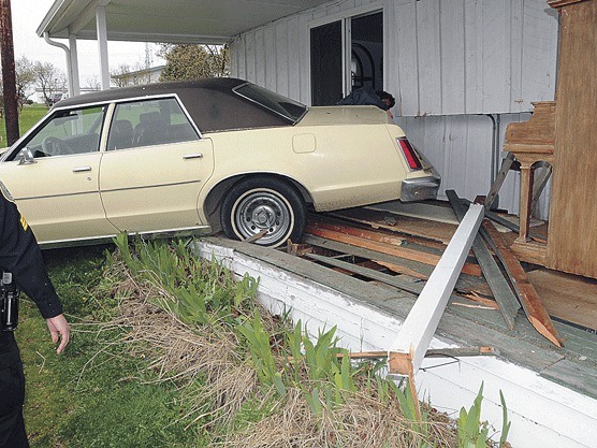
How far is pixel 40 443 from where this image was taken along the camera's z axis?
307 cm

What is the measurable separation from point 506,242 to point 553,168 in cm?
111

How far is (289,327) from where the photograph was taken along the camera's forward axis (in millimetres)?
3856

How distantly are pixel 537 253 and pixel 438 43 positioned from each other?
325 centimetres

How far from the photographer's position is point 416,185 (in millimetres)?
4598

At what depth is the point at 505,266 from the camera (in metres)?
3.26

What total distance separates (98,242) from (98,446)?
238 centimetres

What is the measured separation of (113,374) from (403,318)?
6.39ft

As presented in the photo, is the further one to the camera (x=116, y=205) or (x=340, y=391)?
(x=116, y=205)

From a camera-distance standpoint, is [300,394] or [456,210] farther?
[456,210]

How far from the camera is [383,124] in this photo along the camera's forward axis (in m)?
4.69

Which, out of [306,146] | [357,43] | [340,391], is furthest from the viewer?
[357,43]

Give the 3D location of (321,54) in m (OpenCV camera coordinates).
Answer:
(0.33, -2.44, 8.23)

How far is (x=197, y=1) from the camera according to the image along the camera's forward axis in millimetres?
7665

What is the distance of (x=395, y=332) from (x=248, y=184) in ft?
7.13

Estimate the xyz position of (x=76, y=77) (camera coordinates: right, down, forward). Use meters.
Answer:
(-4.11, -2.70, 10.61)

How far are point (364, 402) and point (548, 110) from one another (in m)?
1.86

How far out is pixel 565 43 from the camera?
2.76 meters

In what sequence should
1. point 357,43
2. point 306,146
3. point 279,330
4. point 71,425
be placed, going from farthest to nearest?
point 357,43
point 306,146
point 279,330
point 71,425

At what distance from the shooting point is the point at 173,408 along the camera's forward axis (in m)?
3.23

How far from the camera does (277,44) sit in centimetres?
906

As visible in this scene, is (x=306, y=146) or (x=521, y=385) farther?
(x=306, y=146)

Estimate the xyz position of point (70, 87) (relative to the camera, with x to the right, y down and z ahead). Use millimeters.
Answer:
(-4282, -2559, 10750)
